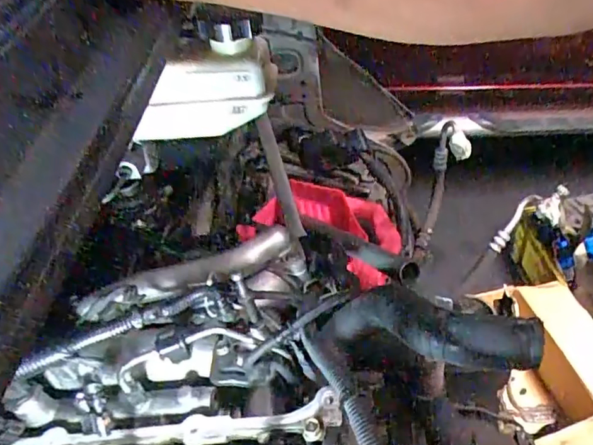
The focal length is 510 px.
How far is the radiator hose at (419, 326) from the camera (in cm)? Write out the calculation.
Edge pixels: (334, 312), (543, 350)
Physical size ≈ 19.3 cm
Size in the image = √((543 - 334)² + (350 - 312)²) = 212 px
Depth = focal length · physical size / size in the image = 510 · 19.3 / 212 = 46.4 cm
